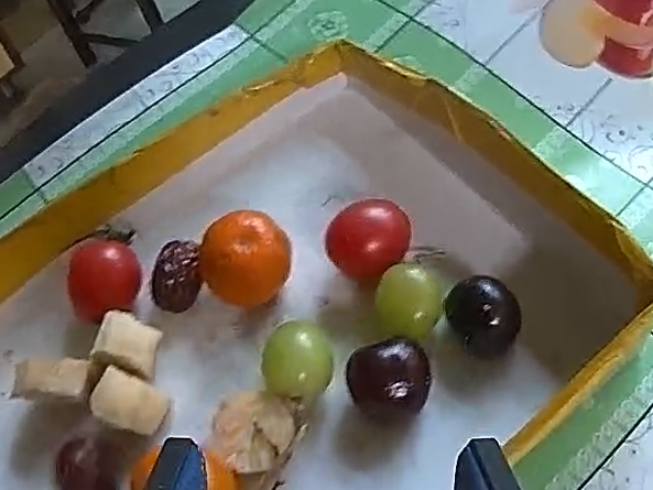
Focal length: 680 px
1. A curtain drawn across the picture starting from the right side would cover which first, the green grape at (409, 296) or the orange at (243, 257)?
the green grape
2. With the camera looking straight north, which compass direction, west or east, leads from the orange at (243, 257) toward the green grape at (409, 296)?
east
